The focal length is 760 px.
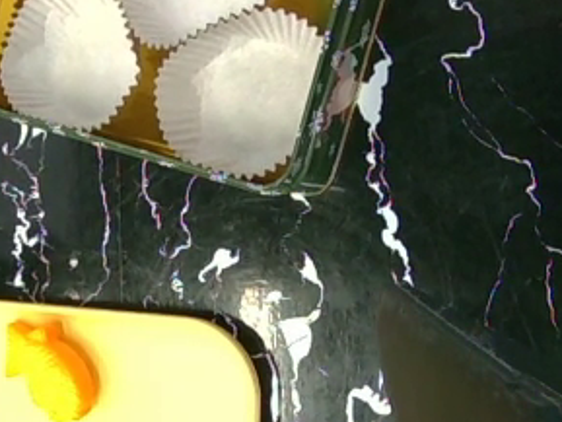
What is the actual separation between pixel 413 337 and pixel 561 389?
0.04 metres

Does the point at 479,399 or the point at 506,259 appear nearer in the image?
the point at 479,399

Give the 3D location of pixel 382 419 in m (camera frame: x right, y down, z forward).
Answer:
(0.041, 0.087, 0.328)

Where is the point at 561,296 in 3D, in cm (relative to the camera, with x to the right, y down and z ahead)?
(10.4, 3.2, 30.7)

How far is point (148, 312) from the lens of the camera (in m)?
0.36

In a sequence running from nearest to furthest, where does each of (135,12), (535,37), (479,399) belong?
(479,399)
(535,37)
(135,12)

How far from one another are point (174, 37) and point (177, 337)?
137mm

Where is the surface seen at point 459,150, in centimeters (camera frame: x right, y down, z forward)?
(7.1, -2.4, 32.0)

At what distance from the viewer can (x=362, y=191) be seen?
0.33m

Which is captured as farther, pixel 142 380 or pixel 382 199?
pixel 142 380

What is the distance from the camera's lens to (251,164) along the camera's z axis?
315 millimetres

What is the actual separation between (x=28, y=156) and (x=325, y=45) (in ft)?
0.62

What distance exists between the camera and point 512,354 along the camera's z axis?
0.11m

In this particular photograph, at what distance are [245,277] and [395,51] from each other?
11.8cm

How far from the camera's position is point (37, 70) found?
1.160 feet

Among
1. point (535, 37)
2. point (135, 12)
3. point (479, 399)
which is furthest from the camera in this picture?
point (135, 12)

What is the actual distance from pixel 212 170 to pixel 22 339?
0.488 ft

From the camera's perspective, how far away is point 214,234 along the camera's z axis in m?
0.35

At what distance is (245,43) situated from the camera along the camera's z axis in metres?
0.33

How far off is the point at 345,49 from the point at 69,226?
172 mm

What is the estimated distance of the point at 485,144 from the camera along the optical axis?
12.46 inches

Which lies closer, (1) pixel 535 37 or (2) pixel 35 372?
(1) pixel 535 37

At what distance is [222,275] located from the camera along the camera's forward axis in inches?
13.88
